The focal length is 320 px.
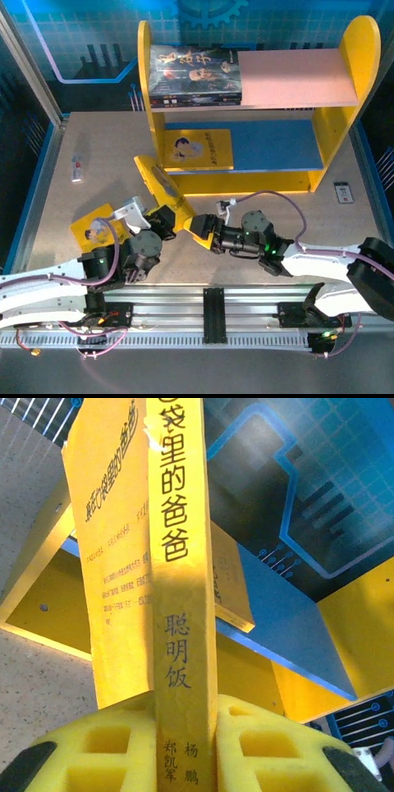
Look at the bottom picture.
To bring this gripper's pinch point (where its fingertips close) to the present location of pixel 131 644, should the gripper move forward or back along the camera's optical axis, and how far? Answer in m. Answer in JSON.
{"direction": "forward", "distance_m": 0.027}

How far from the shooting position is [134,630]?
0.117 metres

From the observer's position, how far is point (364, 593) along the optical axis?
57.6cm

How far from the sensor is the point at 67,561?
0.405 meters

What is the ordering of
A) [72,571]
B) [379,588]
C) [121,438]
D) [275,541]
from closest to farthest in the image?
[121,438] → [72,571] → [379,588] → [275,541]

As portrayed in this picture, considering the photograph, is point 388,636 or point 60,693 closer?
point 60,693

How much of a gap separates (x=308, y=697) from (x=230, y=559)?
1.047ft

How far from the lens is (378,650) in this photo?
516mm

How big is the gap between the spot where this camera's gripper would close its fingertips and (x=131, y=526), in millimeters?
63

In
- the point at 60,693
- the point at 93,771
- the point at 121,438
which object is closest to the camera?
the point at 93,771

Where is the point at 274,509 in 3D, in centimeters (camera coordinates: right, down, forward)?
(16.9, -18.7, 70.4)

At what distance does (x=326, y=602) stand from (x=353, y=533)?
0.243 meters

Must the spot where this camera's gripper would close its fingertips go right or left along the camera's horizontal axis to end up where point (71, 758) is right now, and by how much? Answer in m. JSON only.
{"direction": "left", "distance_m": 0.021}

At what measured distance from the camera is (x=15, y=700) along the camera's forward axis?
11.19 inches

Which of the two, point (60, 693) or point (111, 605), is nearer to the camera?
point (111, 605)

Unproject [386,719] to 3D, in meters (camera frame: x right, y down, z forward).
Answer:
(0.407, 0.267, 0.697)

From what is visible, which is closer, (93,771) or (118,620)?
(93,771)

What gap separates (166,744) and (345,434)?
690 millimetres

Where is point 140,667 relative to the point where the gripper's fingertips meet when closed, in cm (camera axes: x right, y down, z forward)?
(-1.8, -0.7, 2.4)

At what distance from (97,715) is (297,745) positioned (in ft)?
0.148

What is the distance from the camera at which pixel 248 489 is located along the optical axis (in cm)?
66.6

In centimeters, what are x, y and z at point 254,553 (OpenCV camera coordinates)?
(14.0, -10.1, 78.6)

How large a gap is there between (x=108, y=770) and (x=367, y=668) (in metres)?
0.549

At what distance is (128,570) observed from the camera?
0.116 meters

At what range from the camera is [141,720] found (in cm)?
7.3

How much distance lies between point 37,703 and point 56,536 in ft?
0.545

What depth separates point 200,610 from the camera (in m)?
0.066
